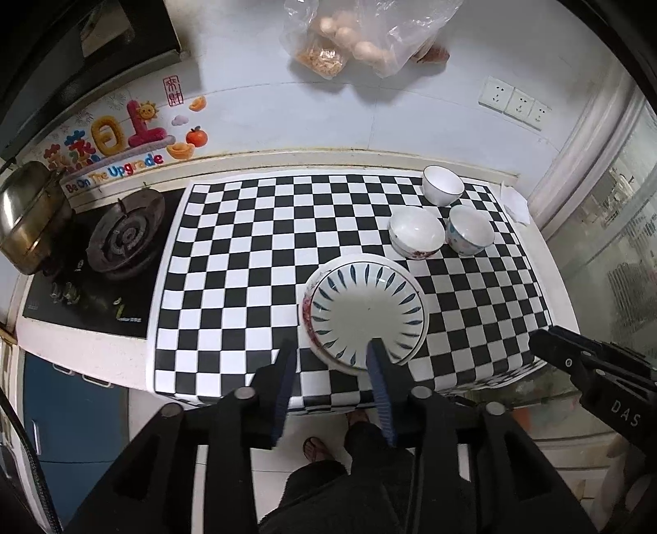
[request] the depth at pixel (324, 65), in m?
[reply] 0.368 m.
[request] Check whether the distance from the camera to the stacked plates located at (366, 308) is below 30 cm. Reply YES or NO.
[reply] NO.
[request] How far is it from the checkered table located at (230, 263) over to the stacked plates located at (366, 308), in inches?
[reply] 10.7 in.
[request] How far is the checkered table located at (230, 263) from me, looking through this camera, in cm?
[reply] 46.7 cm.
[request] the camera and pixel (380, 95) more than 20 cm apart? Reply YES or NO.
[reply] YES.
